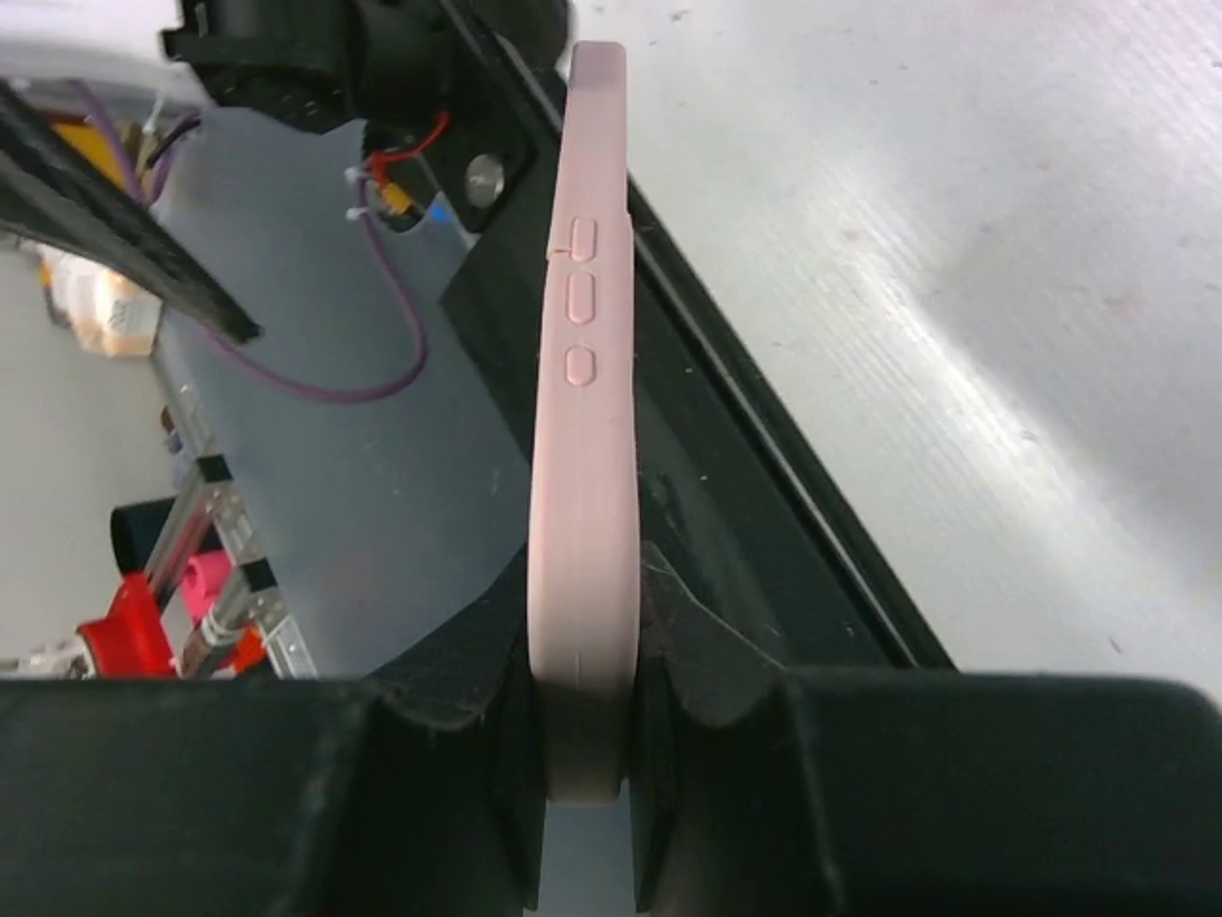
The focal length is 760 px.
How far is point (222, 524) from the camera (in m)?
0.765
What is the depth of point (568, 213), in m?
0.117
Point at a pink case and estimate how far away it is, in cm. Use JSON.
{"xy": [583, 587], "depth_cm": 8.1}
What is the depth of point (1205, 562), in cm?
24.4
